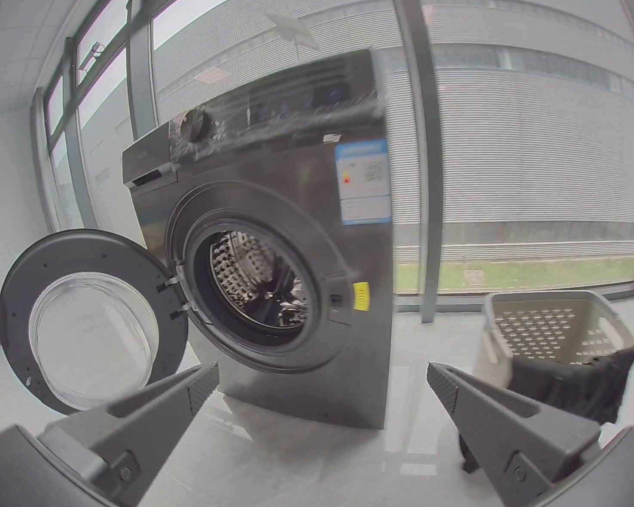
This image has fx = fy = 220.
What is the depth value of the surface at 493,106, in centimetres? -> 62.5 cm
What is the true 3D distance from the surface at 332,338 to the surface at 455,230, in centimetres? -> 77.3 cm
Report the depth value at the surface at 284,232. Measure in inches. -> 14.1 in
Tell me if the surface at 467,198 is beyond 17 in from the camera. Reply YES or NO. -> YES
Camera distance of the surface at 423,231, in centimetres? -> 80.2 cm
